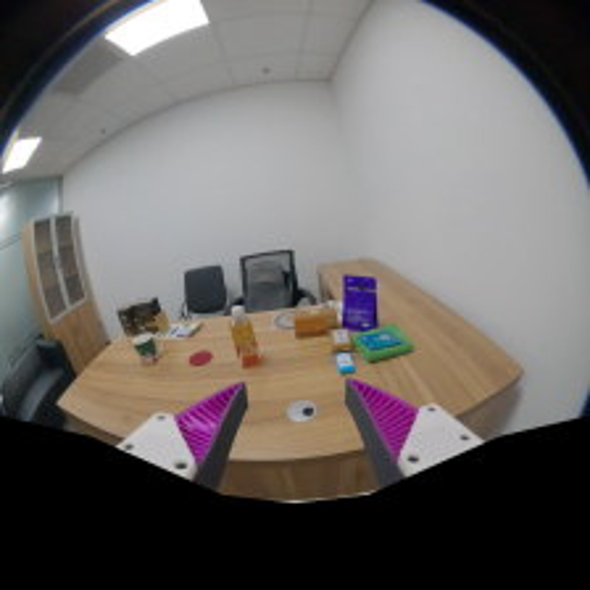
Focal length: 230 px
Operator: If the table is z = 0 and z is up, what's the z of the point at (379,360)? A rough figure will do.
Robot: 0 in
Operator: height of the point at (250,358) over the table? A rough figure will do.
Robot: 1 in
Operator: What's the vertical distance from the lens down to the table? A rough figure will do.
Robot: 16 in
